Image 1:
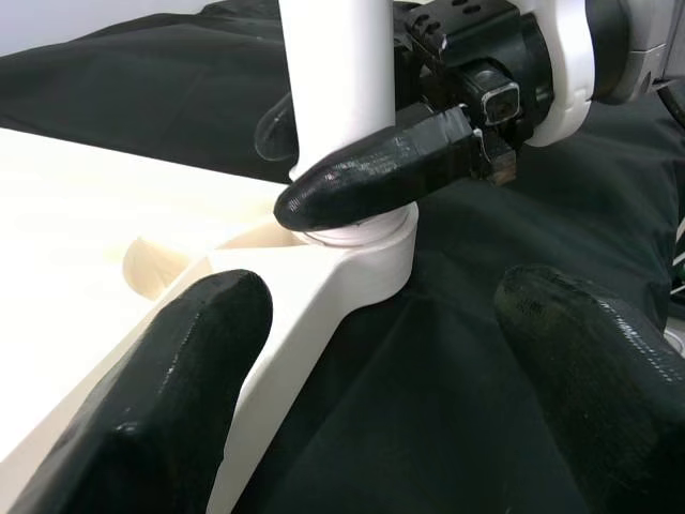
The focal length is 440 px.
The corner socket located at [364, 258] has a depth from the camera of 7.5 inches.
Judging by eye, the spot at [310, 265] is 7.2 inches from the camera.
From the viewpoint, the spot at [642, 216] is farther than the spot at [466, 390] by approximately 3.3 inches.
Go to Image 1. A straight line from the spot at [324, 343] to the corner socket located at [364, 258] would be 1.6 inches long.
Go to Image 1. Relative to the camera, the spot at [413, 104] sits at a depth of 6.6 inches.
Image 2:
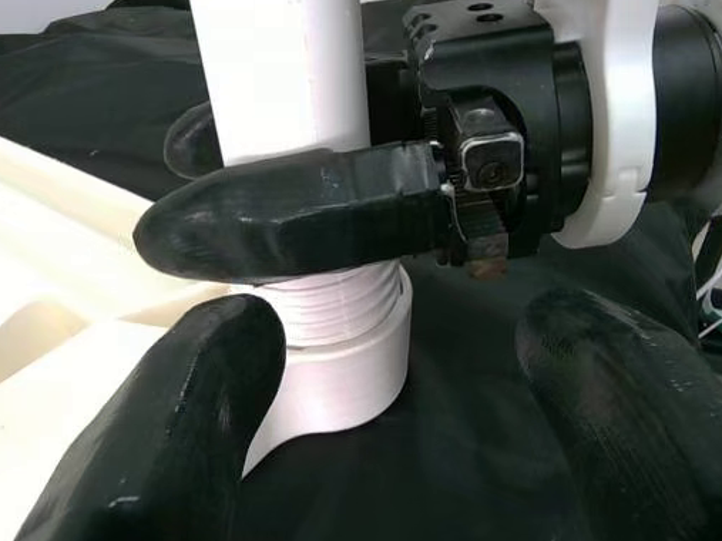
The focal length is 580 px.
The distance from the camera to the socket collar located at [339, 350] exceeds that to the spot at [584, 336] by 4.1 inches.
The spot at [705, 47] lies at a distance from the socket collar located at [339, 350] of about 4.8 inches.
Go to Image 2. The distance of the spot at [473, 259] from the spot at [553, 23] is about 2.1 inches.
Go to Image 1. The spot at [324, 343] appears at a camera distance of 7.5 inches.
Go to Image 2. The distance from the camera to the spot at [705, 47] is 4.8 inches.
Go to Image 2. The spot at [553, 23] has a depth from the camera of 4.8 inches.
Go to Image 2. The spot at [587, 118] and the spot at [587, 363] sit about 2.6 inches from each other.
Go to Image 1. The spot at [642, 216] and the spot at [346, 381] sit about 8.6 inches from each other.
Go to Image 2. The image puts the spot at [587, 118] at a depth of 4.8 inches.
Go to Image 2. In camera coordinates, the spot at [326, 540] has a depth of 6.9 inches.
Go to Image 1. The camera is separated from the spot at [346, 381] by 7.7 inches.
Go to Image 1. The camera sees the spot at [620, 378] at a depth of 2.4 inches.
